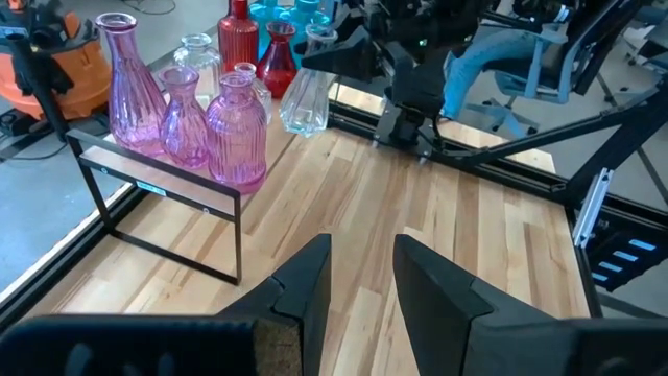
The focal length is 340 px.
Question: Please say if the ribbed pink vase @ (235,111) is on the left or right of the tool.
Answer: left

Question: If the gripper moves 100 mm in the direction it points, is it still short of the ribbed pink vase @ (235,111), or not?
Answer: yes

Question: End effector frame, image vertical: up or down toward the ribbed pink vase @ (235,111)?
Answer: up

